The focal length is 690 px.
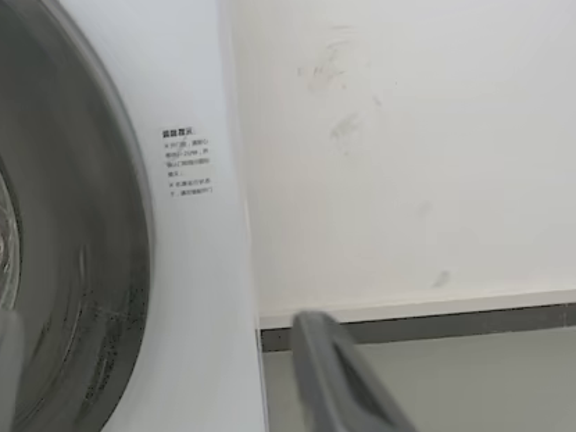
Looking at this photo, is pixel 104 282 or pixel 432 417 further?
pixel 432 417

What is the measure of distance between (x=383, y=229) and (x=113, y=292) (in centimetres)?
74.5

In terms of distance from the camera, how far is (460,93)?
1073 millimetres

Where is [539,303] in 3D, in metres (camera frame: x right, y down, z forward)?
(0.389, 0.142, 1.181)

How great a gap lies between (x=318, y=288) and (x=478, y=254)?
24.8 centimetres

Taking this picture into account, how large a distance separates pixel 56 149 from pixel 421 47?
2.415ft

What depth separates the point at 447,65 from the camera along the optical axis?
1.058 metres

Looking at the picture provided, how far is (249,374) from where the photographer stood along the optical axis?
0.516 m

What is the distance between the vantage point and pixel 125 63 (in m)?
0.438

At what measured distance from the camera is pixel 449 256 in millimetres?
1154

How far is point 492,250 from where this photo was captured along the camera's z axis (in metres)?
1.154

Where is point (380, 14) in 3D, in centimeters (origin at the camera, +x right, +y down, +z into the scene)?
(12.0, -27.5, 103.0)

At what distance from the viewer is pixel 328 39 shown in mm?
1037

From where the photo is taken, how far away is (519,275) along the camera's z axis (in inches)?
46.05

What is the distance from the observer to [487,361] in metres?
1.121

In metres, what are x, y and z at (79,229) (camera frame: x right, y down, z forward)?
(-0.133, 0.007, 0.428)

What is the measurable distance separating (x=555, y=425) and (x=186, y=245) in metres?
0.692

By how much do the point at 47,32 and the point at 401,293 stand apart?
34.66 inches

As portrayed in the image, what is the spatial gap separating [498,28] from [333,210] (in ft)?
1.089
